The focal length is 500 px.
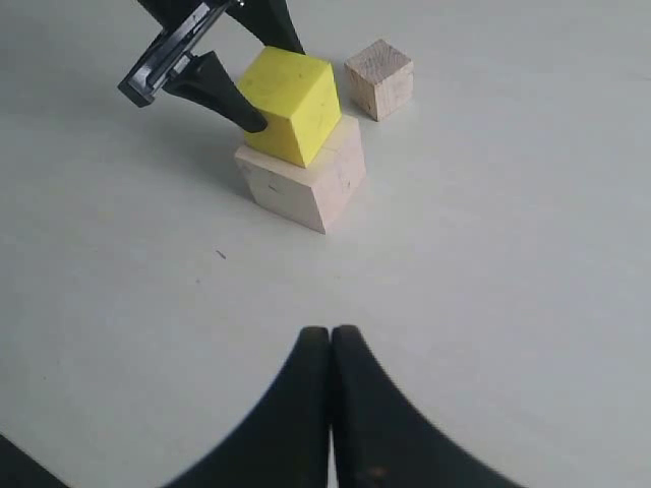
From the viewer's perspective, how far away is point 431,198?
466 millimetres

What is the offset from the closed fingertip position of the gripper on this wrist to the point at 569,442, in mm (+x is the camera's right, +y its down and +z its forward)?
(165, 114, 223)

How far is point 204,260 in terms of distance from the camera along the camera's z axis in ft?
1.551

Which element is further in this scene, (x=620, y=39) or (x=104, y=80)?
(x=104, y=80)

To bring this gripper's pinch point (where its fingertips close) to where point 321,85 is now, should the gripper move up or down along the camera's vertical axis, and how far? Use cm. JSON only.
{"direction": "up", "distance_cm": 14.1}

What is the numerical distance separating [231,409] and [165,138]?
1.030 ft

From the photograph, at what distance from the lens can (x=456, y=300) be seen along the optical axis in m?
0.410

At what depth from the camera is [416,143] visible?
50.2 centimetres

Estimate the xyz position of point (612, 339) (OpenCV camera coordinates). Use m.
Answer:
(0.214, 0.084, 0.375)

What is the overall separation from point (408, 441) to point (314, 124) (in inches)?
13.69

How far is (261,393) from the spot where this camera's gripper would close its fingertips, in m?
0.300

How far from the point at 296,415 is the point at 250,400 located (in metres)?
0.341

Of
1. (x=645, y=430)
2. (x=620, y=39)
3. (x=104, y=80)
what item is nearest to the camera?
(x=645, y=430)

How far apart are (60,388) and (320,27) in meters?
0.480

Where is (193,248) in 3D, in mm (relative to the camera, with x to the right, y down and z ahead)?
(-125, 22, 482)

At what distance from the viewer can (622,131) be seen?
47.0 cm

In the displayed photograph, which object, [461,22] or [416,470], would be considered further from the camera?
[461,22]

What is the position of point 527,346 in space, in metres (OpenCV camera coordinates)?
(0.154, 0.091, 0.381)

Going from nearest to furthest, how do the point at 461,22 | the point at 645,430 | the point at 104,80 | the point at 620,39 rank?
the point at 645,430 → the point at 620,39 → the point at 461,22 → the point at 104,80

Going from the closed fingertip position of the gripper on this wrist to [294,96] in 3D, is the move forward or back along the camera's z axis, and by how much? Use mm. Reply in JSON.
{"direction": "forward", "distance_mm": 253}

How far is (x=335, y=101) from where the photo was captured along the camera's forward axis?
1.354 ft

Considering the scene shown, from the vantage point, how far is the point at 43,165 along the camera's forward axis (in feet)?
1.891

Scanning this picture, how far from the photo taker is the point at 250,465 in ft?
0.212

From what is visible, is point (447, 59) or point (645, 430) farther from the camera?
point (447, 59)

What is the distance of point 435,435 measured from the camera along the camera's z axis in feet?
0.238

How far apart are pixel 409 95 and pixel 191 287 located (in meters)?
0.294

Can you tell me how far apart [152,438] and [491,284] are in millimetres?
297
